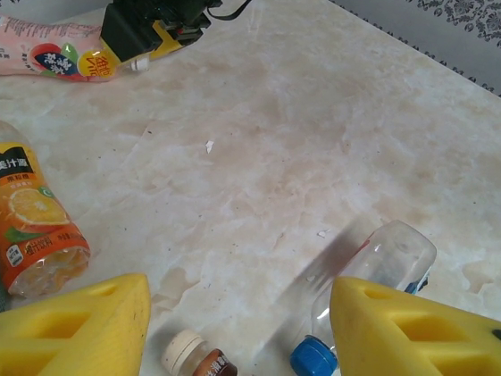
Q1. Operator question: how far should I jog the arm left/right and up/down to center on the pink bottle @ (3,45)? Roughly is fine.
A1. 28 centimeters left, 2 centimeters up.

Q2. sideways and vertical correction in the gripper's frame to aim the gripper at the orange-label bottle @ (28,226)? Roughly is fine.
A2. 16 centimeters left, 8 centimeters down.

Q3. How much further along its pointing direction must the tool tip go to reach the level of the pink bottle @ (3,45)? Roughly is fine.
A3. About 35 centimeters.

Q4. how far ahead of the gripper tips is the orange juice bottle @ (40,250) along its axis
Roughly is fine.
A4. About 13 centimeters.

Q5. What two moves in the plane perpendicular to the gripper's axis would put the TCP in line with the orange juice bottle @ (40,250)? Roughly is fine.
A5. 14 centimeters left, 9 centimeters down.

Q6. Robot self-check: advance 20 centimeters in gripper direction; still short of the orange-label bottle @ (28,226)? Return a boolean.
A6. False

